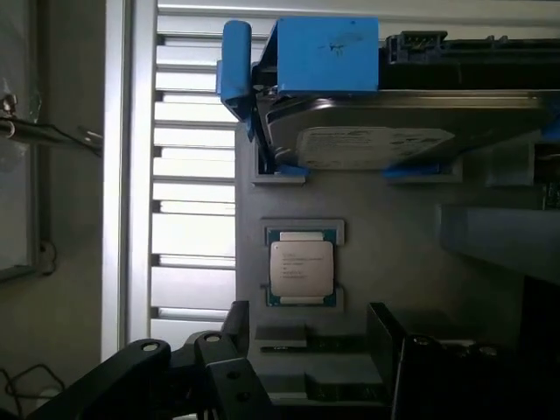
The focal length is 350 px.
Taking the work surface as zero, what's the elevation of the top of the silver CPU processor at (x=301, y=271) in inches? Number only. 0.7
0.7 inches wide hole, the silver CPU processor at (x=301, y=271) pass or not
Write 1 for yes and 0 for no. 0
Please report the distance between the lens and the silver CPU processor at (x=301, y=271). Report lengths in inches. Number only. 9.1
